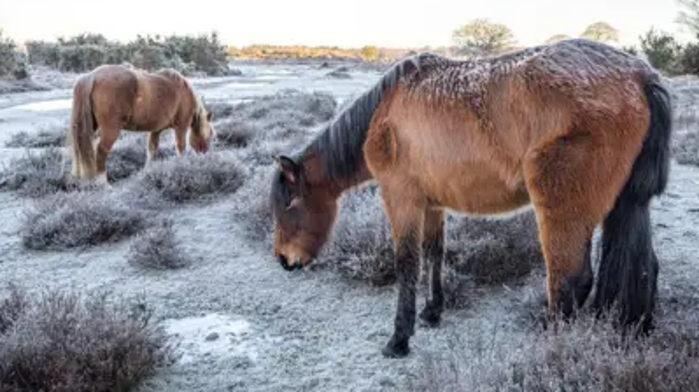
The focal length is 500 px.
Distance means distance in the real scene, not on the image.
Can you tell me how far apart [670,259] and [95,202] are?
6.32 meters

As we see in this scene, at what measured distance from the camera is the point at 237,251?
222 inches

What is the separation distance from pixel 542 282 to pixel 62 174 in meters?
7.41

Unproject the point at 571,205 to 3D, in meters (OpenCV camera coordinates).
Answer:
(1.20, 0.05, 2.65)

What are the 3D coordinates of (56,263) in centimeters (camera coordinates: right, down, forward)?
(-296, 66, 542)

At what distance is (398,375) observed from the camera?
3304 mm

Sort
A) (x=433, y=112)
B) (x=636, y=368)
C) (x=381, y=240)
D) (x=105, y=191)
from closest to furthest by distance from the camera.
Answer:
(x=636, y=368) < (x=433, y=112) < (x=381, y=240) < (x=105, y=191)

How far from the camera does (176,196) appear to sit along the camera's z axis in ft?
25.0

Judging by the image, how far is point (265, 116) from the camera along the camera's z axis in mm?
15932

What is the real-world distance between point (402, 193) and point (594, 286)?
133 cm

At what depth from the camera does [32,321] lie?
3.29 meters

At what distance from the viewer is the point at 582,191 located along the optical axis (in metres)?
2.62

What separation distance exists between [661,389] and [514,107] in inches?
59.8

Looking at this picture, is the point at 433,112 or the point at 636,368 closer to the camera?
the point at 636,368

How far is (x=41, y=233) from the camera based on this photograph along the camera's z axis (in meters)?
5.81

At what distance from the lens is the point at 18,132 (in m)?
13.3

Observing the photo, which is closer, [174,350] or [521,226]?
[174,350]

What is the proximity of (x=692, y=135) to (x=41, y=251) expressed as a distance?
12456 mm

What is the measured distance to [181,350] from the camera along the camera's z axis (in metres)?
3.75

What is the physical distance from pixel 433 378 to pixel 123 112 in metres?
7.75

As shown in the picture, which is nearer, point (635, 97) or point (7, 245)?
point (635, 97)

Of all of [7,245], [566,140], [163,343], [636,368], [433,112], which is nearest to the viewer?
[636,368]

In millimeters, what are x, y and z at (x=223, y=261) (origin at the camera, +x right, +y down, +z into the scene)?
(-1289, 662, 5400)
